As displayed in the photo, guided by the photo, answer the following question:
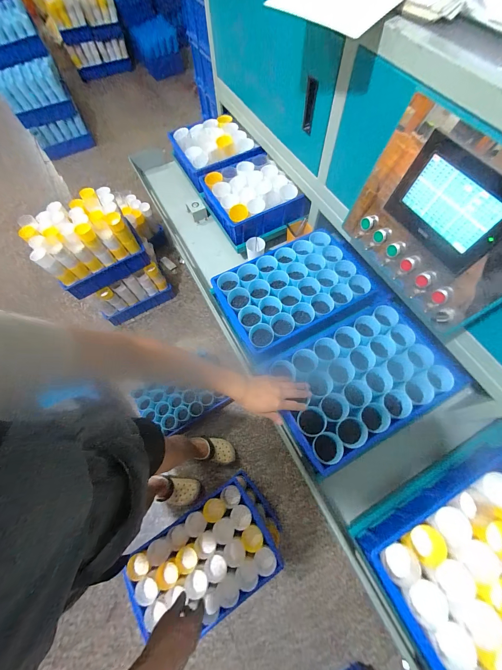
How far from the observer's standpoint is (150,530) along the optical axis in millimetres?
1116

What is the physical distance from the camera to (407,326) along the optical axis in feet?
2.24

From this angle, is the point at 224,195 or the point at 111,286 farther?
the point at 111,286

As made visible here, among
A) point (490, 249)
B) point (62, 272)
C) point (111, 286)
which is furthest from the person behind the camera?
point (111, 286)

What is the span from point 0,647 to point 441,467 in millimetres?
810

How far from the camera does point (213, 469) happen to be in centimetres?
119.4

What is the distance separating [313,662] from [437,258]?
1.38m

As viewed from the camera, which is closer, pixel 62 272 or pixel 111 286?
pixel 62 272

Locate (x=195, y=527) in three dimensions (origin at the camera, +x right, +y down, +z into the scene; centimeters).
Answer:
(-17.2, 60.0, 82.2)

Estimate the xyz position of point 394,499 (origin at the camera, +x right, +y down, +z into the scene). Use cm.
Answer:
(33.3, 38.1, 60.9)

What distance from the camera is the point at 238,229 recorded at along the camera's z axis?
3.090ft

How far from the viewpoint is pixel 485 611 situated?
46.4 centimetres

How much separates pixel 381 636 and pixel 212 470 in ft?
2.69

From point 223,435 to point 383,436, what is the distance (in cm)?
81.6

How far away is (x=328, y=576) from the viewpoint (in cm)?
102.6

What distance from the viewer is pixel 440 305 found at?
1.733ft

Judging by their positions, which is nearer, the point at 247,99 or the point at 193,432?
the point at 247,99

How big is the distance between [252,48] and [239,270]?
0.69 m

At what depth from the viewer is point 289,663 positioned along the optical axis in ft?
3.09

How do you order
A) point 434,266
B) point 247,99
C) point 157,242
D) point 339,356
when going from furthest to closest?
point 157,242, point 247,99, point 339,356, point 434,266

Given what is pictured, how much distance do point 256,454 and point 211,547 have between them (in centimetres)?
44.8

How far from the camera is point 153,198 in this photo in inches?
42.96

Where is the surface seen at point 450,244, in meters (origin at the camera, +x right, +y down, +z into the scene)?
(0.357, -0.162, 0.471)
